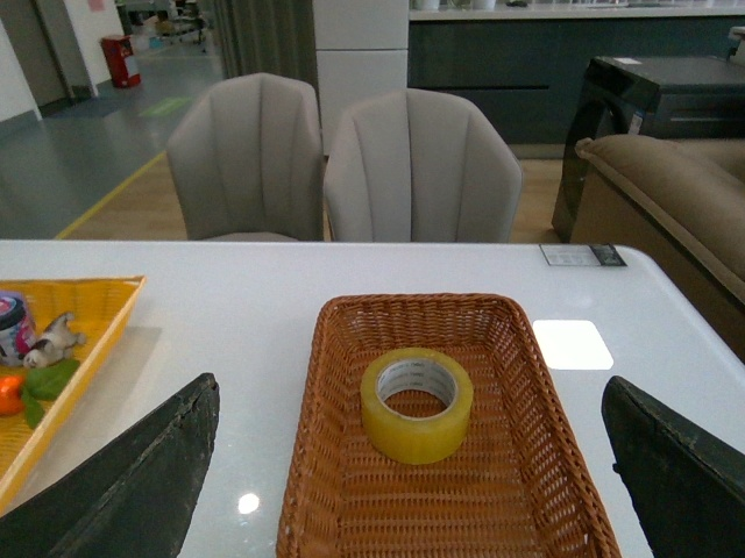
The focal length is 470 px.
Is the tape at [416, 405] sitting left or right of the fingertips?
right

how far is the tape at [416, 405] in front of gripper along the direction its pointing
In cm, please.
29.6

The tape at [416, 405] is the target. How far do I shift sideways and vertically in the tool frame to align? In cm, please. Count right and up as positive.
3.9, -29.8

